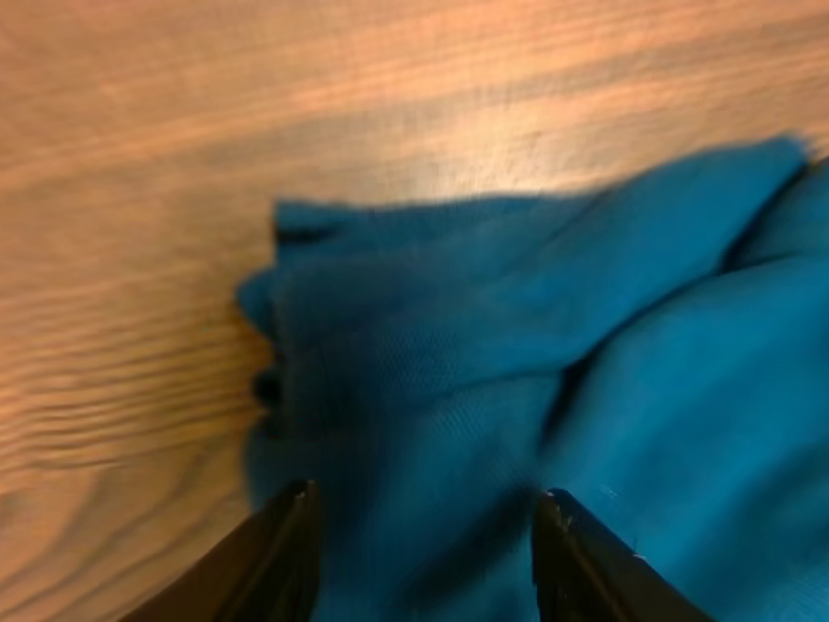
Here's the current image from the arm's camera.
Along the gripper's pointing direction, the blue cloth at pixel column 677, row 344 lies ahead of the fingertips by 59 mm.
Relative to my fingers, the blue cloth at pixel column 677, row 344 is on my right.
